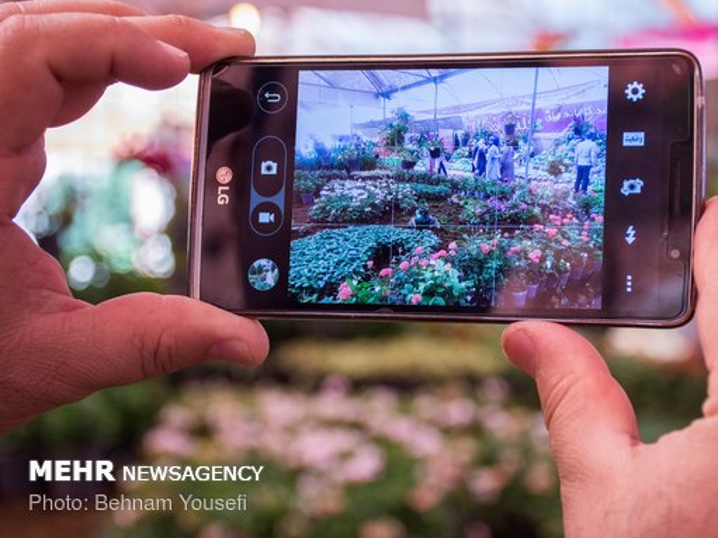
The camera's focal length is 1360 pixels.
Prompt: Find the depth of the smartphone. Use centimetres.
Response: About 39.0 cm.

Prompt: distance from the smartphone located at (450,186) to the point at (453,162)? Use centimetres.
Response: About 0.7 cm.

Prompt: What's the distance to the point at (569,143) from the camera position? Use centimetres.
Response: About 38.7 cm.

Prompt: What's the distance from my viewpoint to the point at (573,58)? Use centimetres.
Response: About 38.6 cm.

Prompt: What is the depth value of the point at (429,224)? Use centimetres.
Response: About 39.0 cm.

